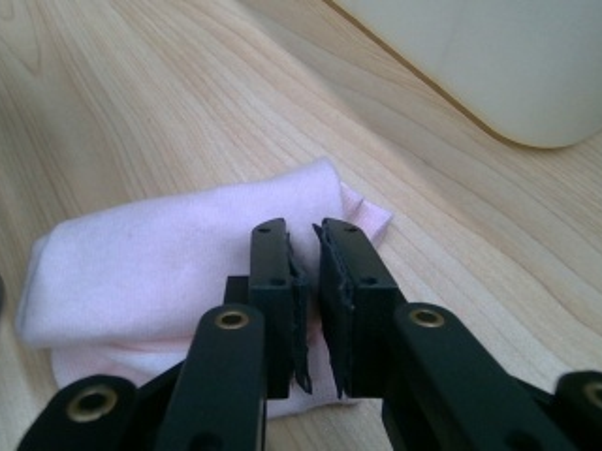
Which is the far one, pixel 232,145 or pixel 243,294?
Pixel 232,145.
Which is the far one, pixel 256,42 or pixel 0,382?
Pixel 256,42.
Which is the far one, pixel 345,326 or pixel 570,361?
Pixel 570,361.
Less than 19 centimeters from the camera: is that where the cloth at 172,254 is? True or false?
True
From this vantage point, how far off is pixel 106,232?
I'd say 9.0 centimeters.
